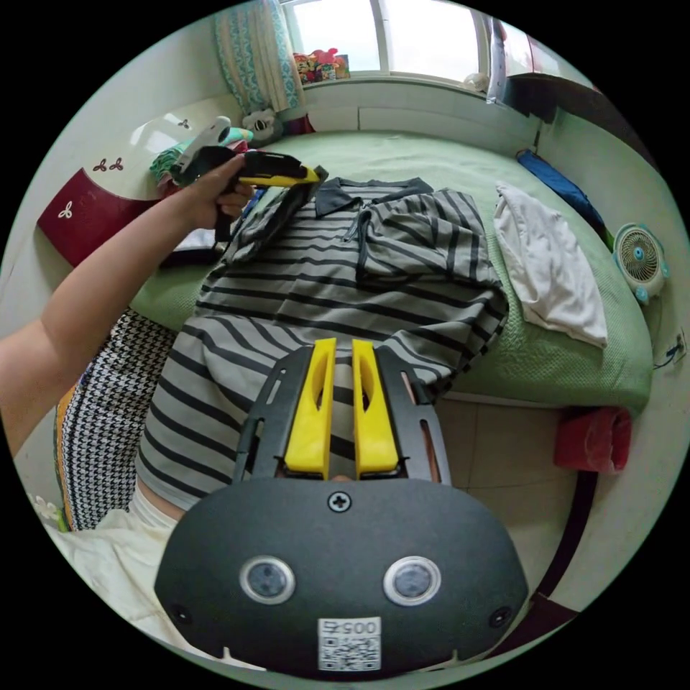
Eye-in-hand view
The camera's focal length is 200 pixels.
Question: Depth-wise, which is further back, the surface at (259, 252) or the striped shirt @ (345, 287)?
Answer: surface at (259, 252)

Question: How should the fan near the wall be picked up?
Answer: By its base or stand

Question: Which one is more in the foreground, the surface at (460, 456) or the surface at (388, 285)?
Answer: surface at (388, 285)

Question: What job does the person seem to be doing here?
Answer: They seem to be folding clothes on a bed using hand-held grippers.

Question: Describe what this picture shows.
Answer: A fisheye view of a bedroom shows a person with hand-held grippers with yellow fingertips, a striped collared top spread out on a green-covered bed, a white garment beside it, a small fan and a red bin.

